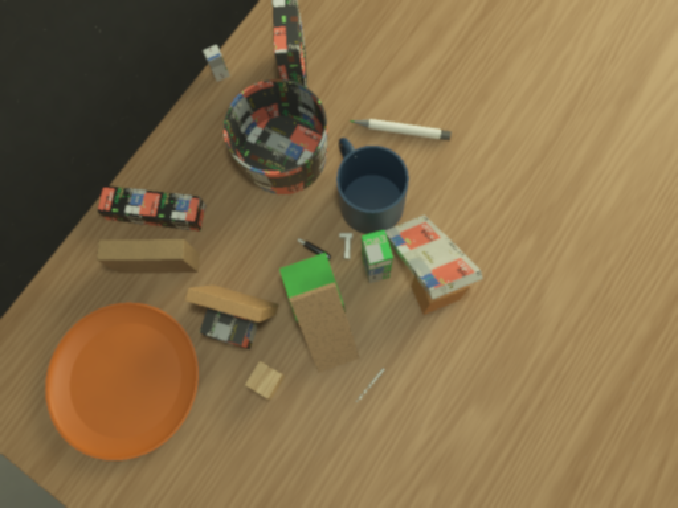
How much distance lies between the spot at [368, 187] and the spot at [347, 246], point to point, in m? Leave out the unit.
0.088
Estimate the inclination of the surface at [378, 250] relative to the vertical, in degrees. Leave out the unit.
90
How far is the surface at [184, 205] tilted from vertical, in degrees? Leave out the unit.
90
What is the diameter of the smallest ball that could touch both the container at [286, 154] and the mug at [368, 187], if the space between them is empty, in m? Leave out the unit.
0.013
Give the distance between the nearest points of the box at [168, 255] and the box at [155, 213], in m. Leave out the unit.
0.031
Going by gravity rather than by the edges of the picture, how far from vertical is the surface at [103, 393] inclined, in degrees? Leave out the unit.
90
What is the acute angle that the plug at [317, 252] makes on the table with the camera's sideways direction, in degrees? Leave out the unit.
31
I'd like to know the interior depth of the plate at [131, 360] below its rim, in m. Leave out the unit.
0.011
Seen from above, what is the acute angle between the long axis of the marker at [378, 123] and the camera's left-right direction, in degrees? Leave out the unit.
11
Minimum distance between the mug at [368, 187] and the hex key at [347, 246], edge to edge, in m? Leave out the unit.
0.006
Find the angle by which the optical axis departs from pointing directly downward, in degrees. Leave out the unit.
15
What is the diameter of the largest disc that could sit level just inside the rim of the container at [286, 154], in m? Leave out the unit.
0.122
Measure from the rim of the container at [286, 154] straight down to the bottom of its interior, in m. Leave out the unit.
0.079
